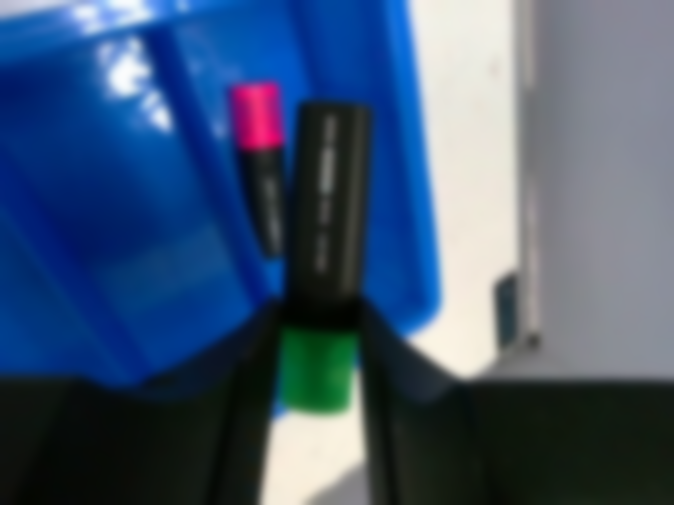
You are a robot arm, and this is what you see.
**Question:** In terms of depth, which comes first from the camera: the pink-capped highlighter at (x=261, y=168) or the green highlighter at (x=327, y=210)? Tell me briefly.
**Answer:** The green highlighter is in front.

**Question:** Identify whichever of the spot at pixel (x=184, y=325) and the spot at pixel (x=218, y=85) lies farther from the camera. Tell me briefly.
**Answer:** The spot at pixel (x=184, y=325), it's more distant.

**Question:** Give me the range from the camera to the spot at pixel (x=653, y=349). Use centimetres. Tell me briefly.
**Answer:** Roughly 39.0 cm.

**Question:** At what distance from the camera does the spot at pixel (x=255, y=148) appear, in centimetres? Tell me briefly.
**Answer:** The depth is 22.9 cm.

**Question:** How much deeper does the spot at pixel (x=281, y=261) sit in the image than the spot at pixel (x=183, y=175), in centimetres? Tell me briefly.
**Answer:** Estimated 5.0 cm.

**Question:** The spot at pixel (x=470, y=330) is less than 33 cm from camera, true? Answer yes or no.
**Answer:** no

